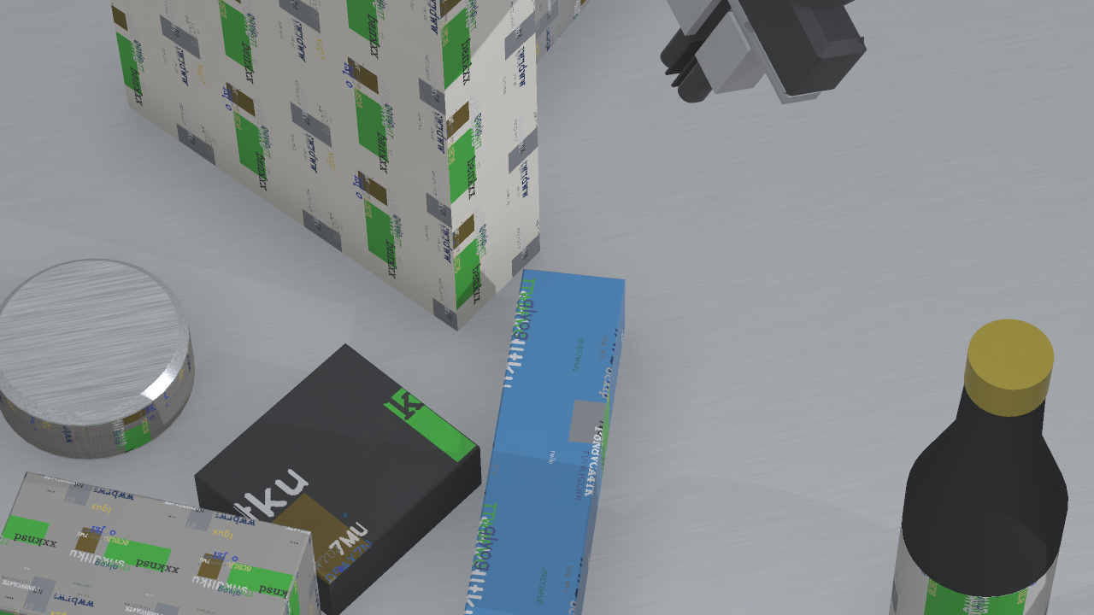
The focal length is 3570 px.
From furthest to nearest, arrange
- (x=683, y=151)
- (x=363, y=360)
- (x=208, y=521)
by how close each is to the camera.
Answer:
(x=683, y=151), (x=363, y=360), (x=208, y=521)

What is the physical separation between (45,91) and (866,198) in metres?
0.37

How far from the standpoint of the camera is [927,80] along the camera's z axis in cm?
161.2

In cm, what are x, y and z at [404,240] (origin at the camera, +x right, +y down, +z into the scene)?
(-6.0, -2.8, 151.0)

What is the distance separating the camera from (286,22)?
1.45 meters

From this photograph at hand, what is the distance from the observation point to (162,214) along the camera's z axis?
1573mm

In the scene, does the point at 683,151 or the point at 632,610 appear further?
the point at 683,151

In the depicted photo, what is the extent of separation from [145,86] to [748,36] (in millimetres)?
293

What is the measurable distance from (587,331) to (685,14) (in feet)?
0.45

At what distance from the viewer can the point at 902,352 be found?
1526 millimetres

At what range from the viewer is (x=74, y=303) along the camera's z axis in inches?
59.17

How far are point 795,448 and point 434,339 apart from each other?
163mm

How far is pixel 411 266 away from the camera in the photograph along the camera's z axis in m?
1.52

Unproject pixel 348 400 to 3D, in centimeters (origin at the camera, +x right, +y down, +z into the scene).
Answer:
(-8.2, 3.8, 147.9)

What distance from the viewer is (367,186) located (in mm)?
1499

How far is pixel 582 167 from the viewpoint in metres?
1.58

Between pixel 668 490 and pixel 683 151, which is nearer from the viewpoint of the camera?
pixel 668 490
